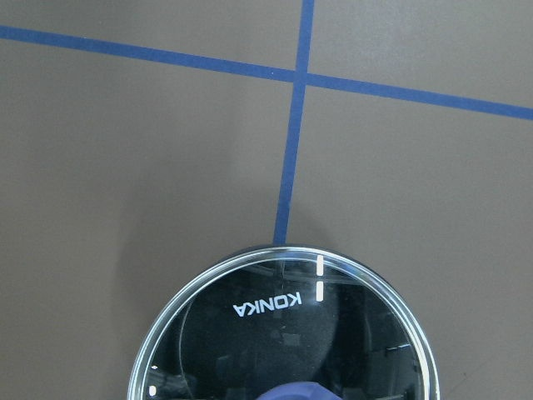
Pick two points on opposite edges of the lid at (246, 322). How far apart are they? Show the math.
Real size ≈ 15.7 cm
Edges: (154, 322), (416, 322)
Size in the image = 416 - 154 = 262 px
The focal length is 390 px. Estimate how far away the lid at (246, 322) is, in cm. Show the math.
Depth = focal length × real size / size in the image = 390 × 15.7 / 262 = 23.4 cm
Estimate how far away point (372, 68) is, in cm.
31.9
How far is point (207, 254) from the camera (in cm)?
30.5
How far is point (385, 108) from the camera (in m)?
0.319
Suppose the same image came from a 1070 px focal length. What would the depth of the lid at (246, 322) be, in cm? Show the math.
Depth = focal length × real size / size in the image = 1070 × 15.7 / 262 = 64.1 cm
